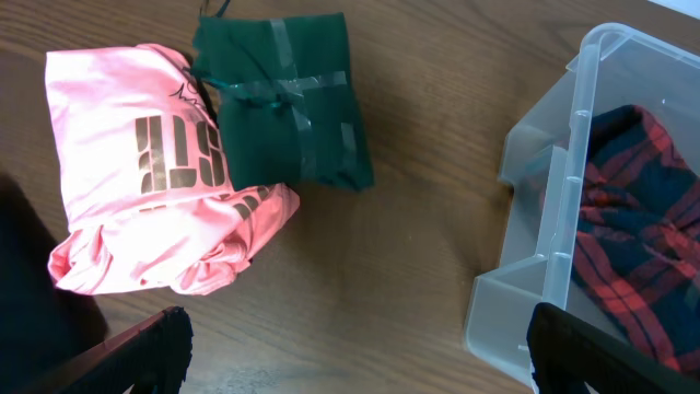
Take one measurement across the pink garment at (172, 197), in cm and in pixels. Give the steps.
Real size ≈ 20.6 cm
Endpoints: (171, 50), (174, 289)
Size in the image = √((174 - 171)² + (289 - 50)²) = 239 px
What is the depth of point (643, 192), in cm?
29.8
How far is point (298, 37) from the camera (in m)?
0.325
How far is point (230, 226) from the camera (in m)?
0.279
